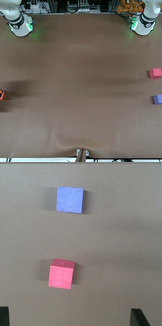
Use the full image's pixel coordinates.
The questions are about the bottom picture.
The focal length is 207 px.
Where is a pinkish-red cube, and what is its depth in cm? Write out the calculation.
Location: (61, 274)
Opposite edges: (58, 288), (63, 259)
Apparent span = sqrt((63 - 58)^2 + (288 - 259)^2) = 29 px
True span ≈ 8.1 cm
Distance = focal length * true span / apparent span = 207 * 8.1 / 29 = 57.8 cm
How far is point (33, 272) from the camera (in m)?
0.601
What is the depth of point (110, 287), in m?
0.610
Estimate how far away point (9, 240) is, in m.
0.580
